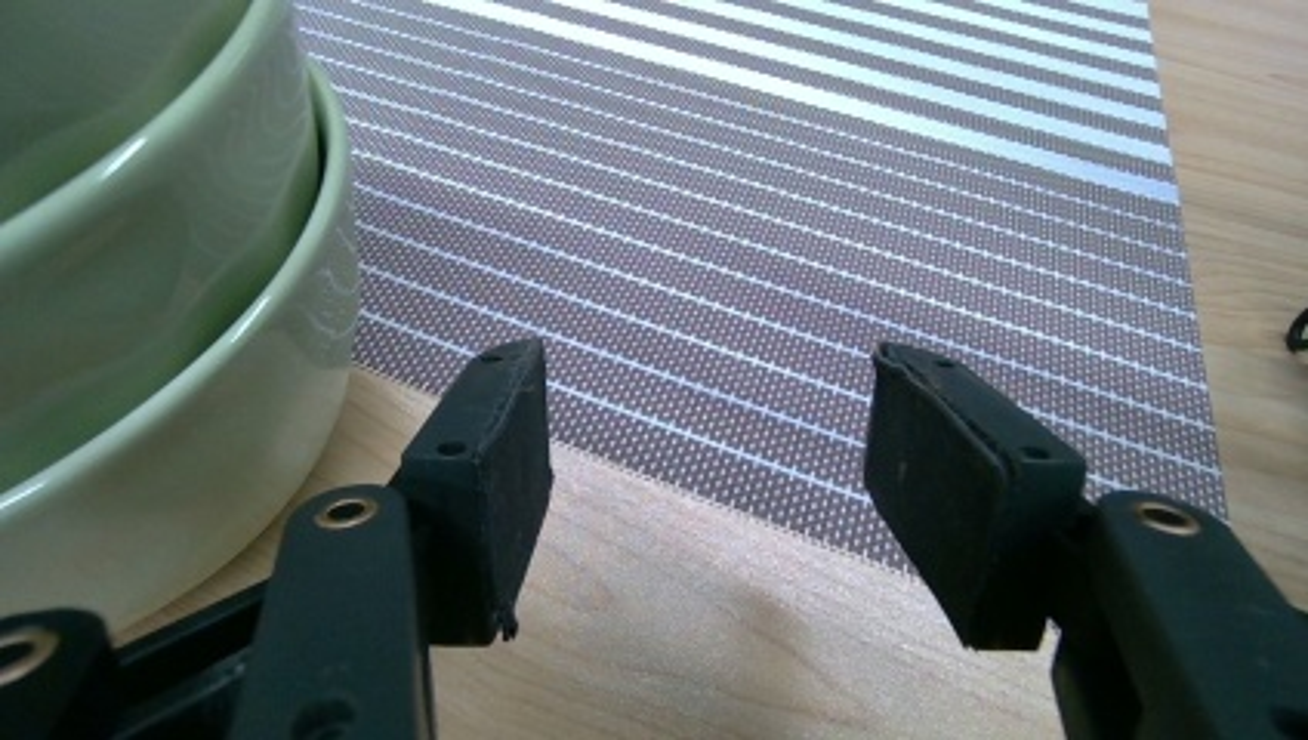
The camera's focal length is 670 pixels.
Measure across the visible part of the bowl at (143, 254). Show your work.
Actual size ≈ 2.3 cm
Edge pixels: (81, 174), (219, 331)
Size in pixels = sqrt((219 - 81)^2 + (331 - 174)^2) = 209 px
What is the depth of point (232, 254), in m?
0.078
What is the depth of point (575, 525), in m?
0.132
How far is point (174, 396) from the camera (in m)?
0.073
